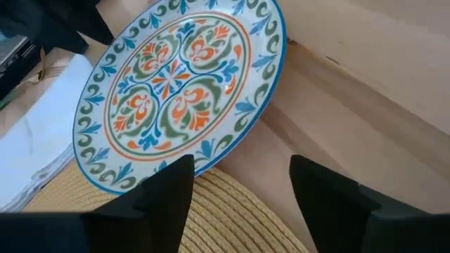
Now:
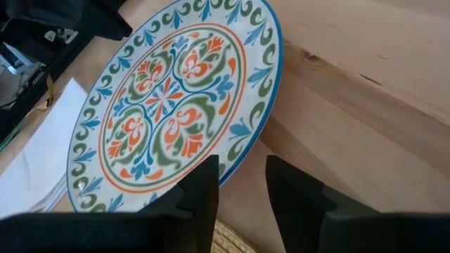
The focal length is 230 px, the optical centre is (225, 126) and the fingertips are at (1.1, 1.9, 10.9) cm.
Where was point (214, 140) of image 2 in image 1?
[221, 115]
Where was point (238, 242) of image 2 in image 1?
[250, 196]
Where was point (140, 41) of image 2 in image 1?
[145, 23]
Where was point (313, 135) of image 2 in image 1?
[307, 118]
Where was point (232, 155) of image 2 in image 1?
[238, 127]
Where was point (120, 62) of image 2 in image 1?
[125, 43]
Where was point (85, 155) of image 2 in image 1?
[90, 128]
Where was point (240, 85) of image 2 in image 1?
[245, 69]
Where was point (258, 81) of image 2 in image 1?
[262, 67]
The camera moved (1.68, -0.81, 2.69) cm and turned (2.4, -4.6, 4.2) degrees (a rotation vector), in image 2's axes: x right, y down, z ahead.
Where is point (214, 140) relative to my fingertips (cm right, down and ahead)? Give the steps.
Match in image 1: (221, 115)
Lens distortion: small
Without the rotation = (221, 115) rotated by (-2.4, 4.6, -4.2) degrees = (239, 124)
Disparity in x = 239 - 214 = 25 px
Pixels from centre = 239 - 225 = 14 px
Depth = (focal length × move right - pixels from centre × move ahead) / disparity = (230 × 1.68 - 14 × 2.69) / 25 = (386.4 - 37.66) / 25 = 348.74 / 25 = 13.9 cm
Right of the camera = (x - centre x) × depth / focal length = (214 - 225) × 13.9 / 230 = -0.7 cm
Down from the camera = (y - centre y) × depth / focal length = (140 - 126) × 13.9 / 230 = 0.8 cm
Offset = (right, down, depth) - fingertips = (-0.7, 0.8, 13.9) - (1.1, 1.9, 10.9) = (-1.8, -1.1, 3.0) cm
Would the fingertips close on that exact spot? no
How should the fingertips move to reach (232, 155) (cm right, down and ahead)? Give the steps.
Match in image 1: (238, 127)
Lens distortion: small
Without the rotation = (238, 127) rotated by (-2.4, 4.6, -4.2) degrees = (257, 135)
Disparity in x = 257 - 232 = 25 px
Pixels from centre = 257 - 225 = 32 px
Depth = (focal length × move right - pixels from centre × move ahead) / disparity = (230 × 1.68 - 32 × 2.69) / 25 = (386.4 - 86.08) / 25 = 300.32 / 25 = 12.0 cm
Right of the camera = (x - centre x) × depth / focal length = (232 - 225) × 12.0 / 230 = 0.4 cm
Down from the camera = (y - centre y) × depth / focal length = (155 - 126) × 12.0 / 230 = 1.5 cm
Offset = (right, down, depth) - fingertips = (0.4, 1.5, 12.0) - (1.1, 1.9, 10.9) = (-0.7, -0.4, 1.1) cm
Would the fingertips close on that exact spot? maybe
